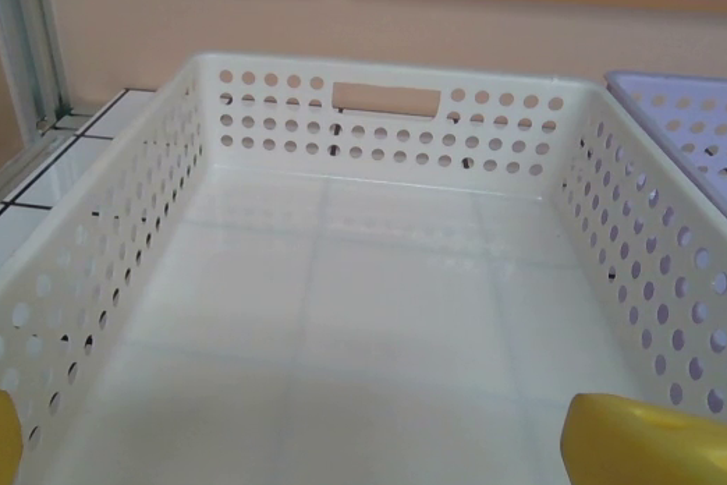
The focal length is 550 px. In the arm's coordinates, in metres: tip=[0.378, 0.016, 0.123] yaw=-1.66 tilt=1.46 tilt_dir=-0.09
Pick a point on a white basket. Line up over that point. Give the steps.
White basket: at (522, 138)
Where the gripper would land: below the image
Error right in the image ≈ 0.153 m
Error up in the image ≈ 0.264 m
Image right, in the arm's axes = (cos(yaw), sin(yaw)) = (cos(-1.66), sin(-1.66)) = (-0.089, -0.996)
Image up, in the arm's axes = (-sin(yaw), cos(yaw)) = (0.996, -0.089)
Move = error right × image right + error up × image up = 0.153 × (-0.089, -0.996) + 0.264 × (0.996, -0.089) = (0.249, -0.176) m
Target = tip + move = (0.378, 0.016) + (0.249, -0.176) = (0.627, -0.160) m
Length of the move = √(0.249² + (-0.176)²) = 0.305 m
Lined up already (within 0.02 m)? 0.305 ≥ 0.02, so no
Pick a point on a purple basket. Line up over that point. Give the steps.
Purple basket: at (683, 112)
Where the gripper would land: below the image
Error right in the image ≈ 0.257 m
Error up in the image ≈ 0.274 m
Image right, in the arm's axes = (cos(yaw), sin(yaw)) = (cos(-1.66), sin(-1.66)) = (-0.089, -0.996)
Image up, in the arm's axes = (-sin(yaw), cos(yaw)) = (0.996, -0.089)
Move = error right × image right + error up × image up = 0.257 × (-0.089, -0.996) + 0.274 × (0.996, -0.089) = (0.250, -0.280) m
Target = tip + move = (0.378, 0.016) + (0.250, -0.280) = (0.628, -0.264) m
Length of the move = √(0.250² + (-0.280)²) = 0.375 m
Lined up already (within 0.02 m)? 0.375 ≥ 0.02, so no
